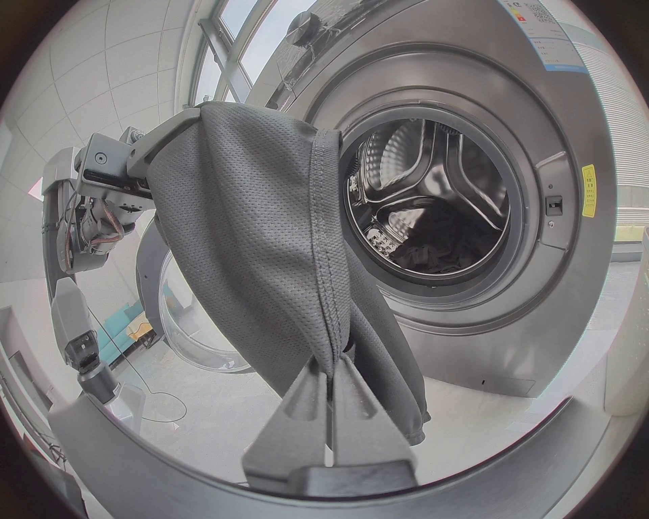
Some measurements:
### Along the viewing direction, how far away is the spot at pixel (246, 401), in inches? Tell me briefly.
Seen from the camera, the spot at pixel (246, 401) lies at a depth of 22.8 in.

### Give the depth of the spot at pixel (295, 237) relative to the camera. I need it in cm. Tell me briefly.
The spot at pixel (295, 237) lies at roughly 7.6 cm from the camera.

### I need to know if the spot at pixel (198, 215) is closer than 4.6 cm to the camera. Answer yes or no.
no

